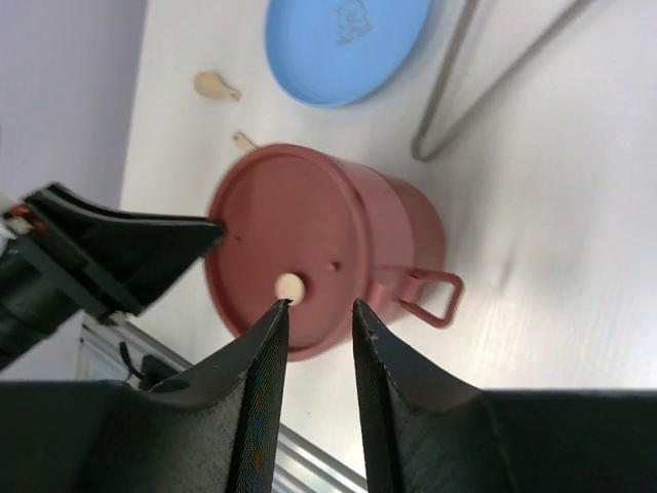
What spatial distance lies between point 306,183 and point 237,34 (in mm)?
367

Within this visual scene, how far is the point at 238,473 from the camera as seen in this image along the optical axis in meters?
0.07

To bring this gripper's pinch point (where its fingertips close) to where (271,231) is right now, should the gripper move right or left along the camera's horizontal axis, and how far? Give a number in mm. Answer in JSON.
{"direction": "left", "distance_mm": 36}

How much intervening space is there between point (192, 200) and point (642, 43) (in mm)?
514

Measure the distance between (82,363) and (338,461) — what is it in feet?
1.87

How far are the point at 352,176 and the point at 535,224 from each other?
0.18 meters

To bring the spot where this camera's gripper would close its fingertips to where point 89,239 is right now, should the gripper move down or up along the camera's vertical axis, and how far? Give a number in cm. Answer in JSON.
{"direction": "up", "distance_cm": 2.7}

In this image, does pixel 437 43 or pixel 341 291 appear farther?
pixel 437 43

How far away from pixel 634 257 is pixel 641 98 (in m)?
0.12

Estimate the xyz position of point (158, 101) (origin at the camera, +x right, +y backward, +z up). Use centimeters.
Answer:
(-26.2, -61.6, 23.0)

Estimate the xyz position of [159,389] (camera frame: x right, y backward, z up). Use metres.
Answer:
(-0.030, -0.070, -0.025)

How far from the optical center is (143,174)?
641 mm

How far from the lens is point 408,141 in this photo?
0.39 metres

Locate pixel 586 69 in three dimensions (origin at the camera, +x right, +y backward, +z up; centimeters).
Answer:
(20.1, -30.9, 14.0)

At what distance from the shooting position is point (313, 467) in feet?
1.50

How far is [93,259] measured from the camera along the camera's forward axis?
25.3 cm

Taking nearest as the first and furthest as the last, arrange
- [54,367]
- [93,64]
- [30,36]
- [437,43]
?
1. [437,43]
2. [30,36]
3. [93,64]
4. [54,367]

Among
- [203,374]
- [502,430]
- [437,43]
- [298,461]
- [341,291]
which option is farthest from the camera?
[298,461]

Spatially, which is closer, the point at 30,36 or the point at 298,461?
the point at 298,461

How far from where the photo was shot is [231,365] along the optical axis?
3.40 inches

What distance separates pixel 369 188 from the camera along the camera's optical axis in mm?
257

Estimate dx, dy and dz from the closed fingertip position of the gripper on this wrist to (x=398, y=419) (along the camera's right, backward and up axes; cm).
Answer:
(1.4, 9.0, -0.5)

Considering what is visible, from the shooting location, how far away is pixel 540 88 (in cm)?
32.7

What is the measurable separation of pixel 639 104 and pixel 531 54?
9.0 centimetres

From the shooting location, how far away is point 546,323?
327 mm

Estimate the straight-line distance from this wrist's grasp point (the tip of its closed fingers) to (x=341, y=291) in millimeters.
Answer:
99

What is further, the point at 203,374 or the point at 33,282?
the point at 33,282
